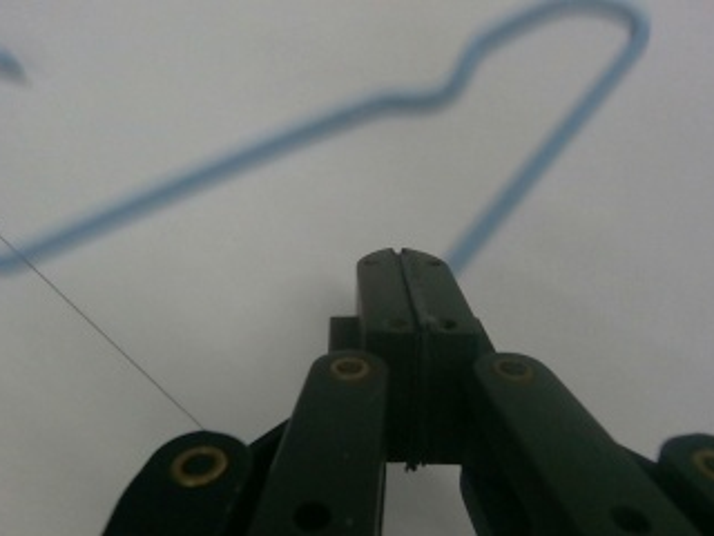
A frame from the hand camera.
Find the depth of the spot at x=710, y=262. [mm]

roughly 133mm

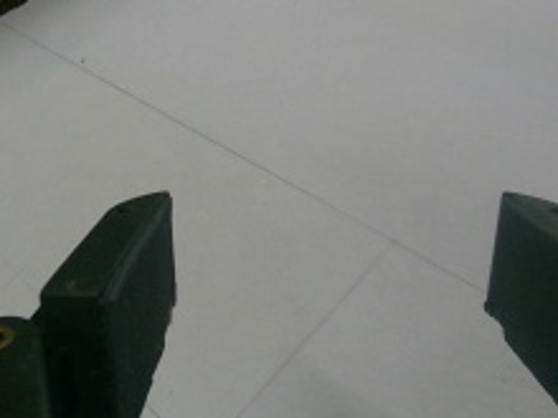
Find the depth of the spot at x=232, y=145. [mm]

roughly 234mm

